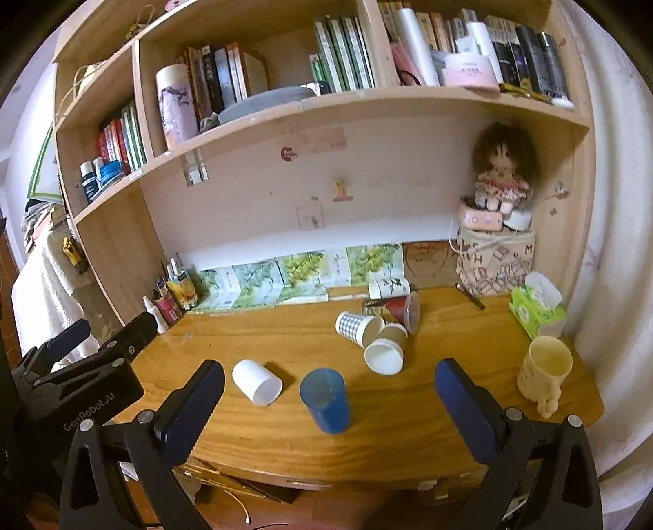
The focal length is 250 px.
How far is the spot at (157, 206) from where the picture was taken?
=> 0.661 m.
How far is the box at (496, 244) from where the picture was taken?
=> 0.481 m.
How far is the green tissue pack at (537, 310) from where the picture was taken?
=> 0.384 m.
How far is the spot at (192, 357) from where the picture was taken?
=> 0.562 m.
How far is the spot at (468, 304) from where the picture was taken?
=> 0.551 m.
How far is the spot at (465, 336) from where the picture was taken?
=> 0.471 m.
